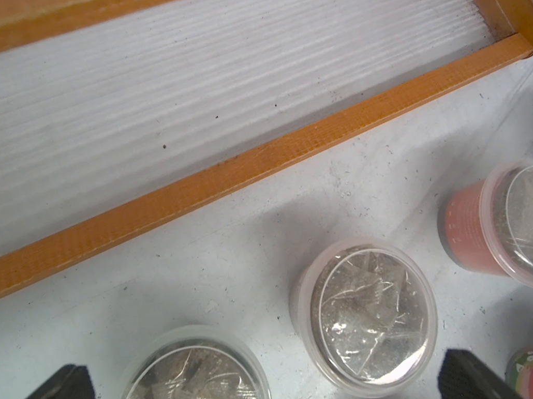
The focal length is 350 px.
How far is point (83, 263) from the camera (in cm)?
22.6
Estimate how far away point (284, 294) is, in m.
0.245
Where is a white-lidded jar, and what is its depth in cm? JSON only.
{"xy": [364, 318], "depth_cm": 19.2}
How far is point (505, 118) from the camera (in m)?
0.310
